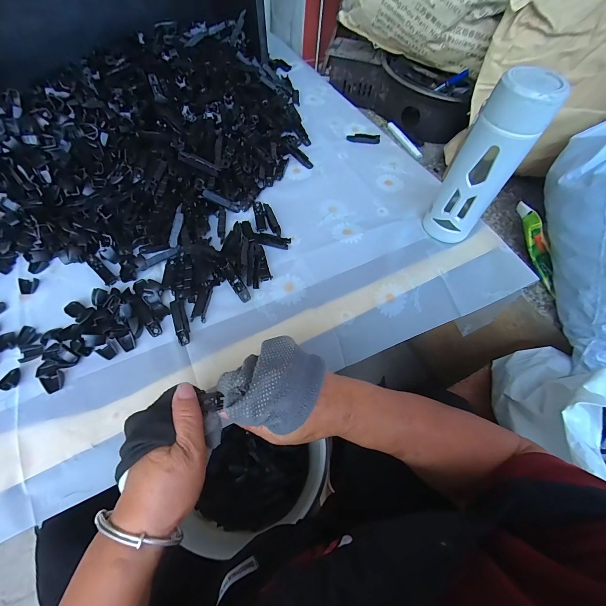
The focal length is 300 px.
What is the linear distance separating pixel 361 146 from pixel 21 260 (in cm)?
58.8

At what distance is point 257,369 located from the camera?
24.6 cm

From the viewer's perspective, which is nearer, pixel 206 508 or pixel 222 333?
pixel 222 333

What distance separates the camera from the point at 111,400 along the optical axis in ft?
1.092

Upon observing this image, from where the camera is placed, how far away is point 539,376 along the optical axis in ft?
1.462

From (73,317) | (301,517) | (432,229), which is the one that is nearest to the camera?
(73,317)

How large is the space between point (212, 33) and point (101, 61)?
22.5cm

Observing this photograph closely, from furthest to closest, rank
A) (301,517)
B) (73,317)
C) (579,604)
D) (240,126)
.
(240,126)
(301,517)
(73,317)
(579,604)

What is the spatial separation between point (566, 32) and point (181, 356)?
841mm

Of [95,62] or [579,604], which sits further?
[95,62]

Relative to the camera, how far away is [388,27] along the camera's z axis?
61.1 centimetres

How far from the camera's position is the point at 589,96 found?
0.589m

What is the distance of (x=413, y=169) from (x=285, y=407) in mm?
507

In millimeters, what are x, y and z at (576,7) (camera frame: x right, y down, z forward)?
(472, -509, 509)

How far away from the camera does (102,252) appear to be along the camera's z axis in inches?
16.29

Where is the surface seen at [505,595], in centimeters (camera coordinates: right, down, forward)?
(11.6, 16.8, 16.9)

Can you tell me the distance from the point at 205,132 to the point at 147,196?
0.151 m

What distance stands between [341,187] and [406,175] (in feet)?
0.404

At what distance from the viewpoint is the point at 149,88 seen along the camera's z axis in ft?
1.796

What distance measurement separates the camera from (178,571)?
0.360m

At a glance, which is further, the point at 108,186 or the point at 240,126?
the point at 240,126

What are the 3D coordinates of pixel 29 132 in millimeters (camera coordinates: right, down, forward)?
(-398, -248, 430)

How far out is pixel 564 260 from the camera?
1.620 ft
